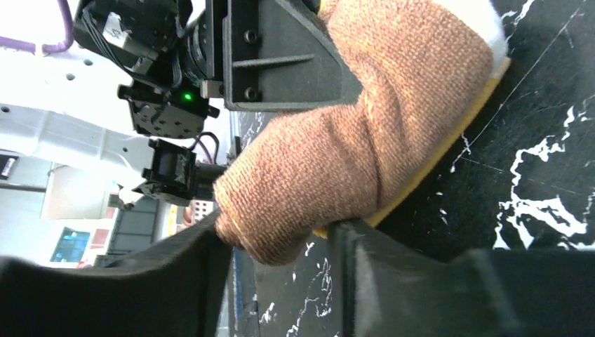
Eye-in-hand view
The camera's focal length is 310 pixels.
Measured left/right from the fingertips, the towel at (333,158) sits 2.0 cm to the right.
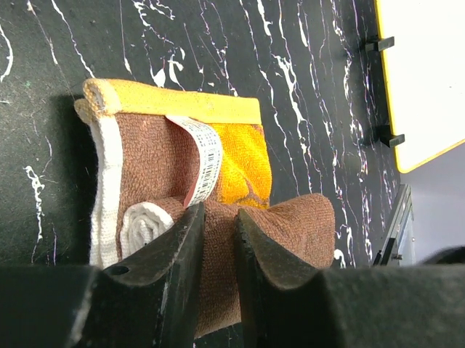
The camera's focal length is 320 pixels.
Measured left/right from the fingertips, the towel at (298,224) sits 4.2 cm to the right.
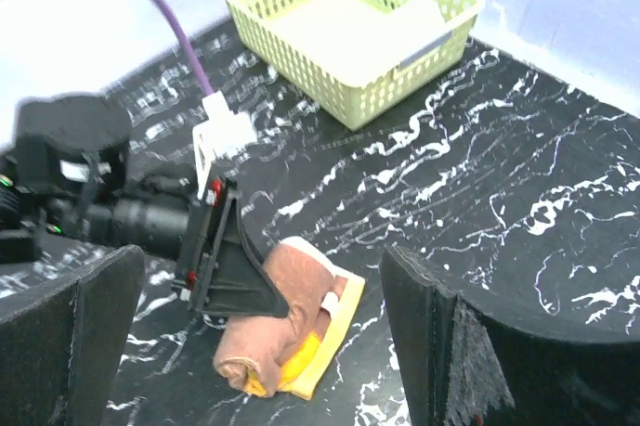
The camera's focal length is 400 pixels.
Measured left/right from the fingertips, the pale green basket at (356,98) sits 9.4 cm to the right.
